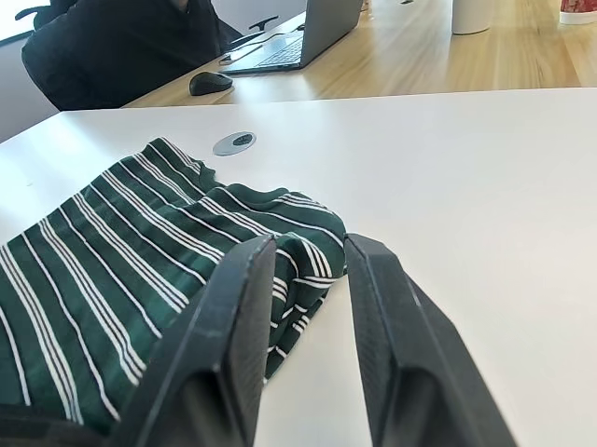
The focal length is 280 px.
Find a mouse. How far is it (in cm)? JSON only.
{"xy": [210, 85], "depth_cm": 59.6}
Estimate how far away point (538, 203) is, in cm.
19.5
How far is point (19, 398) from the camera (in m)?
0.16
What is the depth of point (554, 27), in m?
0.42
